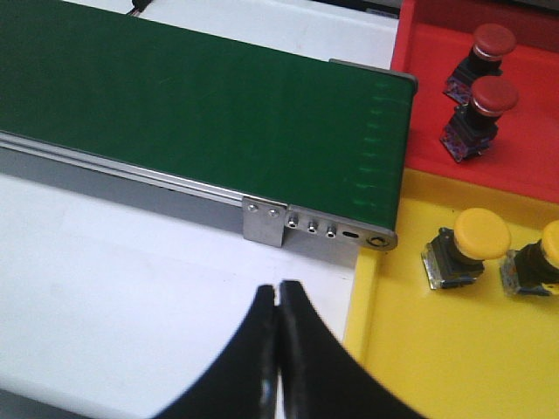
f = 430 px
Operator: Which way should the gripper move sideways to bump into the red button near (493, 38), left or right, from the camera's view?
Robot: Right.
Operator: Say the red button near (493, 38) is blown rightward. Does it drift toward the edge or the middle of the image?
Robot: The edge.
